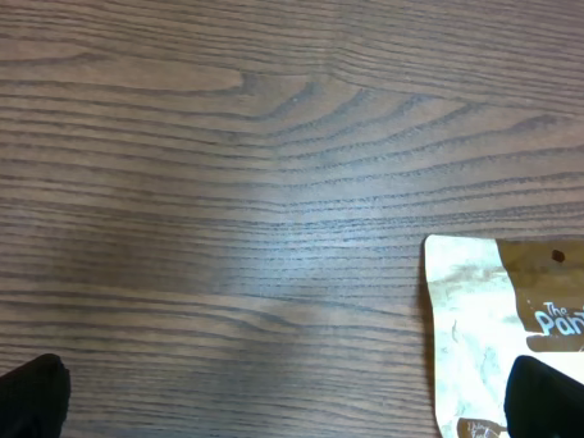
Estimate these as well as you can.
tool tip to the bag near 578,305	0.212 metres
